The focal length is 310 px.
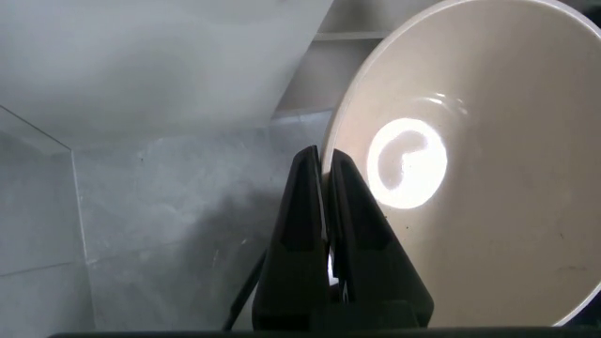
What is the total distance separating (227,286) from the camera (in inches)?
28.53

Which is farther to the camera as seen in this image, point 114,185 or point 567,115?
point 114,185

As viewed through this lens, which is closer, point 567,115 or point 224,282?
point 567,115

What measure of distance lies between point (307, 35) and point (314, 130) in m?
0.475

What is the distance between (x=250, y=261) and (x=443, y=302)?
2.134 feet

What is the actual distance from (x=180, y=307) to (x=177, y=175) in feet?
0.992

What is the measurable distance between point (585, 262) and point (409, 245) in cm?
7.7

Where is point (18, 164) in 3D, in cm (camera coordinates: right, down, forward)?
(-43.5, -1.3, 46.9)

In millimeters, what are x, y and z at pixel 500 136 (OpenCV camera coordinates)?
(112, -21, 169)

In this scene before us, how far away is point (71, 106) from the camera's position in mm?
421

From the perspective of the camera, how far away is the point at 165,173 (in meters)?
0.721

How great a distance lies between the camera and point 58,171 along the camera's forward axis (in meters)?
0.599

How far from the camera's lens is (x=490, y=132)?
0.171 metres

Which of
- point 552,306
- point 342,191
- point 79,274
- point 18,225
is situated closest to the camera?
point 342,191

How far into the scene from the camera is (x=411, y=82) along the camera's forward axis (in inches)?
6.06

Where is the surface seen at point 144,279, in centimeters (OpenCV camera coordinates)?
(-34.1, 23.3, 66.9)

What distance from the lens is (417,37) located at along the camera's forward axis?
0.124 m

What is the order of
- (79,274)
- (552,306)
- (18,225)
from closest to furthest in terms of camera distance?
(552,306) → (18,225) → (79,274)

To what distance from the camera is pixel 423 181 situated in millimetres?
178

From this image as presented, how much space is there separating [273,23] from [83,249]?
24.14 inches

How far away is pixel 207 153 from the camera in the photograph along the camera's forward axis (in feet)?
2.496

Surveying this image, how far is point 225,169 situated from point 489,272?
678 mm

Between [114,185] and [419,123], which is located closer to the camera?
[419,123]
